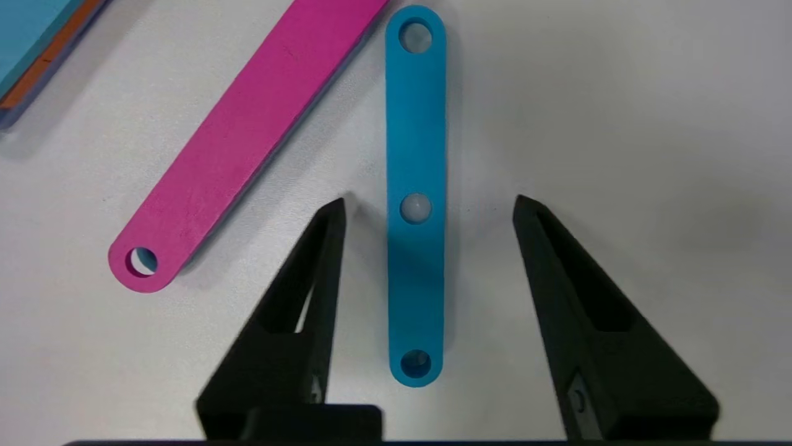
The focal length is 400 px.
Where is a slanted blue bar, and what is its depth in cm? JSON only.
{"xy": [415, 186], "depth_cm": 12.4}
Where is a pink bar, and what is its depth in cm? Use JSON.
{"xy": [247, 142], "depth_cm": 11.6}
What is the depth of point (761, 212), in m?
0.14
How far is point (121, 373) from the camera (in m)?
0.14
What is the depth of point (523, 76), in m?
0.13
